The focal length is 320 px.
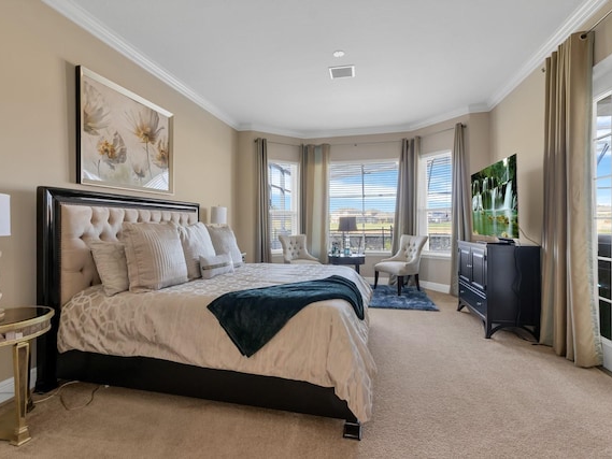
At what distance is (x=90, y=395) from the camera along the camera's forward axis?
2252 millimetres

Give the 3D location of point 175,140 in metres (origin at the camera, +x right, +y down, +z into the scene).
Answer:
(-1.64, -1.12, 4.02)

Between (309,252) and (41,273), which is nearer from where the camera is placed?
(41,273)

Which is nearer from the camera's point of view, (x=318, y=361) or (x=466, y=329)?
(x=318, y=361)

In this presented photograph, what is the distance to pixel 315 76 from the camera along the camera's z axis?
396cm

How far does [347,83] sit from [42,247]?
3.66 meters

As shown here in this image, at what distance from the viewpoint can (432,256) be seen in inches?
227

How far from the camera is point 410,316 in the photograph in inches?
166

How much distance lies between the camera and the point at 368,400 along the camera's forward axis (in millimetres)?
1793

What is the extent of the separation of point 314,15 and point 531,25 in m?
2.01

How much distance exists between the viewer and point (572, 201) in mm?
2786

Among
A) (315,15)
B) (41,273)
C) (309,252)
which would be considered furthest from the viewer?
(309,252)

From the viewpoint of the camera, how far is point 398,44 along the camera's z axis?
326 cm

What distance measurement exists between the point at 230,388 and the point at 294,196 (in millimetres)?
4706

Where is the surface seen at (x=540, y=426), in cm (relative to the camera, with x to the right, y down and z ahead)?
(138, 116, 194)

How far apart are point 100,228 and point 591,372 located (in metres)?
4.20

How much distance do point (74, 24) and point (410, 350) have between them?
411cm

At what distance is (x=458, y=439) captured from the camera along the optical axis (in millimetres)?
1814

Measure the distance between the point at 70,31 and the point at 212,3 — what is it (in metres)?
1.20

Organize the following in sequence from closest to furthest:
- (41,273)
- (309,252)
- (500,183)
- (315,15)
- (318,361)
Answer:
1. (318,361)
2. (41,273)
3. (315,15)
4. (500,183)
5. (309,252)

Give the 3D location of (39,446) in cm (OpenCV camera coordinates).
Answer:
(-145, 118, 172)

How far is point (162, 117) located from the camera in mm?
3736

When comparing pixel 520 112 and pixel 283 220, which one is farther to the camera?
pixel 283 220
